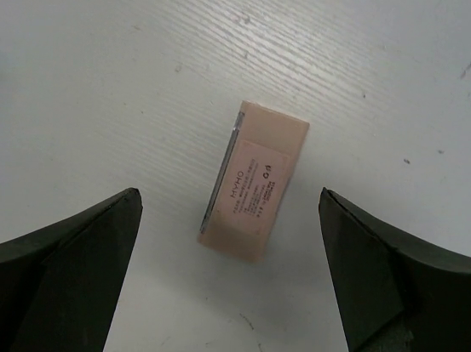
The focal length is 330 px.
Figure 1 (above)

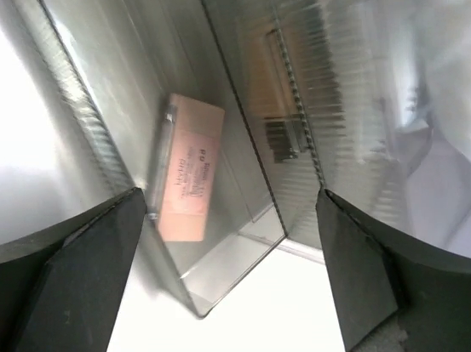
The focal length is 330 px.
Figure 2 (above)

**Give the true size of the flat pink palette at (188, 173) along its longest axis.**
Around 4.3 inches

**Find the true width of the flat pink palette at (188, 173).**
Around 1.9 inches

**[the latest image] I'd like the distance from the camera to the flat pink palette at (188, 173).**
Around 9.9 inches

